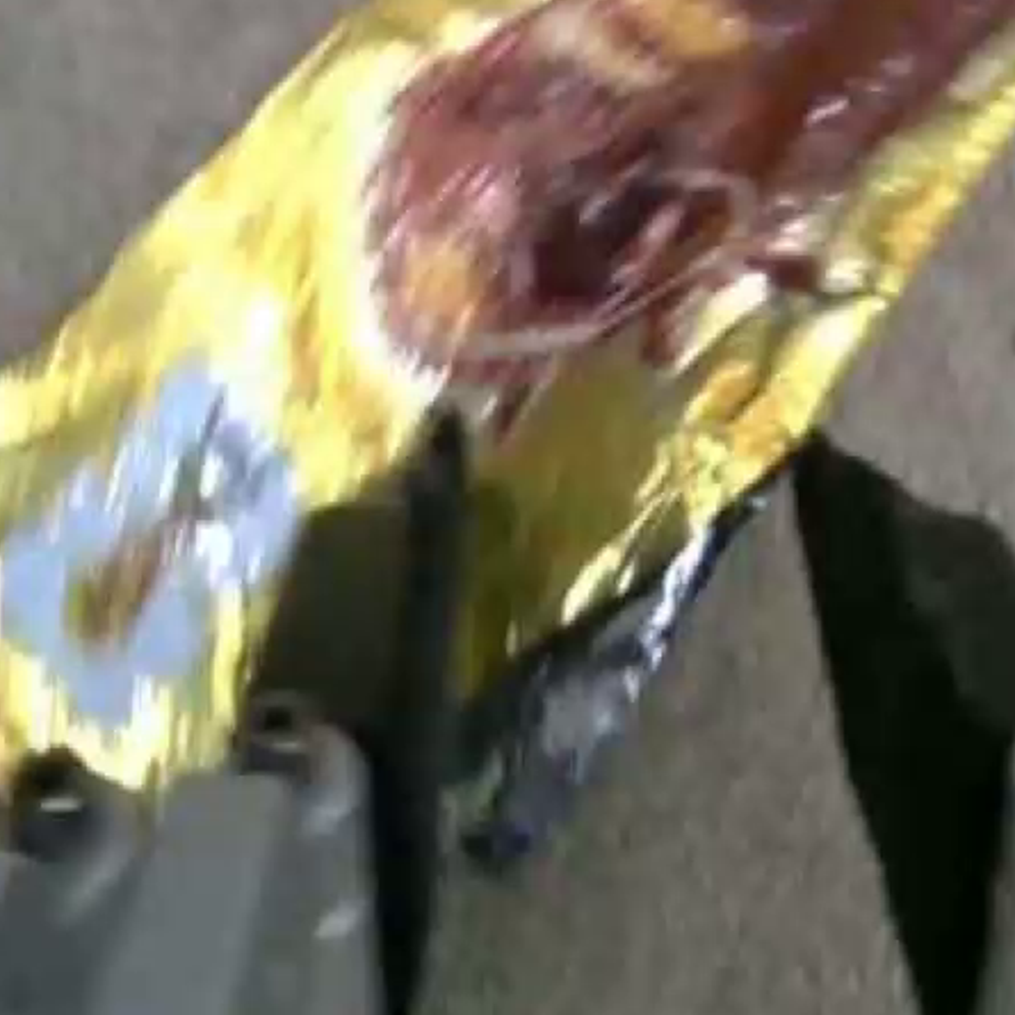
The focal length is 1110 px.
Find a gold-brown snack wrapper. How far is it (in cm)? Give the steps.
Location: (601, 188)
Opposite edges: (335, 29), (775, 463)
Size in pixels = √((775 − 335)² + (463 − 29)²) = 618 px
Actual size ≈ 7.1 cm
Distance = focal length × actual size ÷ size in pixels = 1110 × 7.1 ÷ 618 = 12.8 cm
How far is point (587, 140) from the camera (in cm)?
13.6
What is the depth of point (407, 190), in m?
0.134
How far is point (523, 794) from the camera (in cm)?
12.8
